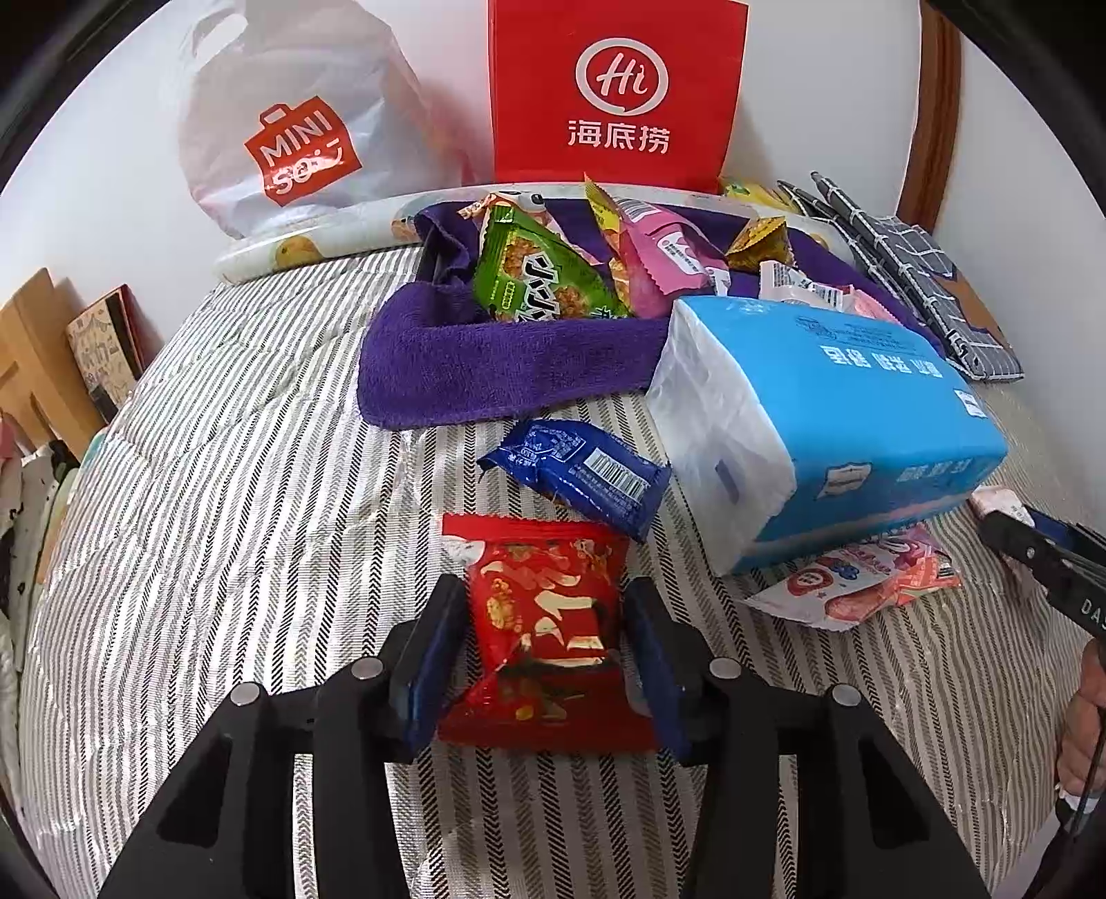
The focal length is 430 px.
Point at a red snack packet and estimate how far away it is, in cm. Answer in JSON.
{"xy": [547, 609], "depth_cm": 9.6}
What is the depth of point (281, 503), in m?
0.145
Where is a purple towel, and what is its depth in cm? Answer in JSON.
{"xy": [484, 360], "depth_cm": 15.2}
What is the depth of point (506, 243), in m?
0.161
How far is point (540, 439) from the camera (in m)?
0.136
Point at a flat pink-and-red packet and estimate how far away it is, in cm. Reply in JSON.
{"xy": [858, 581], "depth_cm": 9.6}
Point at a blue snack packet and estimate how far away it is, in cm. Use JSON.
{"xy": [581, 471], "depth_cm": 12.8}
